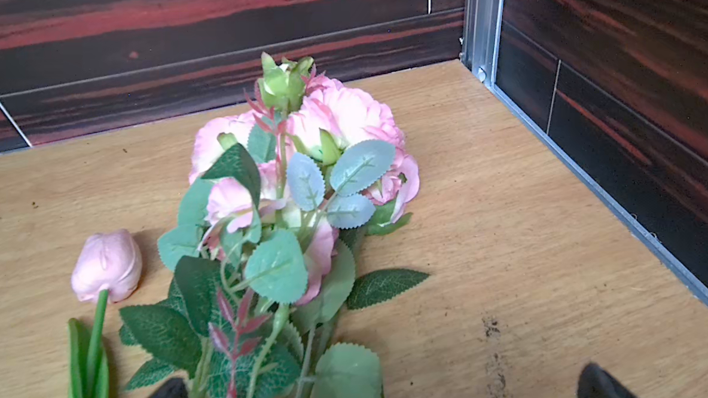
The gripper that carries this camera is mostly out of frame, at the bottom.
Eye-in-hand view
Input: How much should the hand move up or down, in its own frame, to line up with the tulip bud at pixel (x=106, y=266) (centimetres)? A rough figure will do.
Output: 7 cm down
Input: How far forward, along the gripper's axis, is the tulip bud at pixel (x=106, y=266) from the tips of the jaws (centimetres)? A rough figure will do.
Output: 13 cm
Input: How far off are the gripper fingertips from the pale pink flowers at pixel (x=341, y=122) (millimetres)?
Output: 144 mm
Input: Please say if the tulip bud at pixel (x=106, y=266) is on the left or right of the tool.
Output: left
